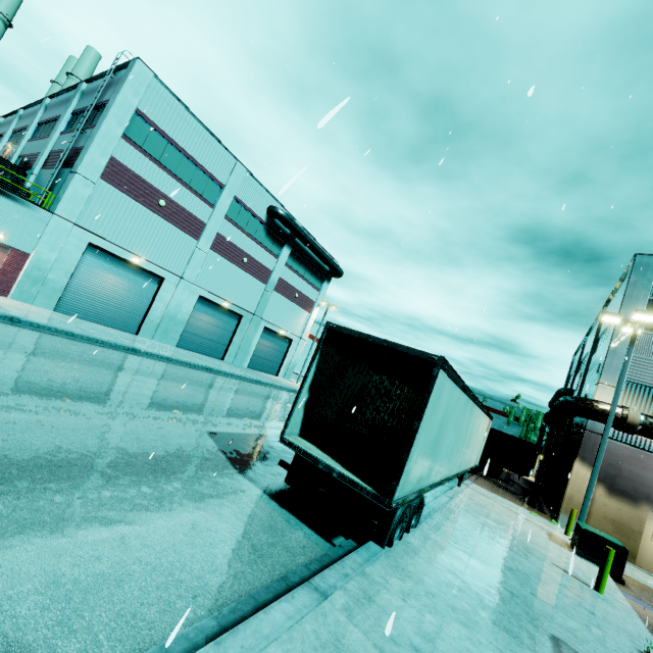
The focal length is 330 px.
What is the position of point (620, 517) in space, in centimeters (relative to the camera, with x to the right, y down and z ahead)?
(1372, 892, 1522)

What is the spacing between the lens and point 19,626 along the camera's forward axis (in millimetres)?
2820

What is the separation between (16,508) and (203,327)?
2385 cm

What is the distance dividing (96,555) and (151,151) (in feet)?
75.5

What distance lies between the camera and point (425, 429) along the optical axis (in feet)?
20.8

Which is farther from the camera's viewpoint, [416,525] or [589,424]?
[589,424]

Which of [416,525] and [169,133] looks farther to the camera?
[169,133]

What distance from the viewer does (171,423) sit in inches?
360

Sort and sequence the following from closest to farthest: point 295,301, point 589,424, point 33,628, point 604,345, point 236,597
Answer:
1. point 33,628
2. point 236,597
3. point 589,424
4. point 604,345
5. point 295,301

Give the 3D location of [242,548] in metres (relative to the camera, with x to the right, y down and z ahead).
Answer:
(-1.30, 3.44, 5.06)

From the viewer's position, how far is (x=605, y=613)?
7.58 metres

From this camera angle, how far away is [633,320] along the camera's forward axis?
47.0 ft

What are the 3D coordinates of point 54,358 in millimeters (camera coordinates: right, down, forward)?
(-8920, 1054, 10711)

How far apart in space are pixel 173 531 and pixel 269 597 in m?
1.71

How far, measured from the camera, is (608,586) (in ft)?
31.9

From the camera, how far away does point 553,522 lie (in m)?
15.9

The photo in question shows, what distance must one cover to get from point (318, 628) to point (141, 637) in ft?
6.14

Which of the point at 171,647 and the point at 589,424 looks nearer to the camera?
the point at 171,647

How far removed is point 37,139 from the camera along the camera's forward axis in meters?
25.4

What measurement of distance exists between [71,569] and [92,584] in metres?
0.30

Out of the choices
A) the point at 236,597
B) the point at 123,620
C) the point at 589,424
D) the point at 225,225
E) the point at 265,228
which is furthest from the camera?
the point at 265,228

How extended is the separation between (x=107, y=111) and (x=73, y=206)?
5632mm

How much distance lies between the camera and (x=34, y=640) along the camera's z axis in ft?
9.08
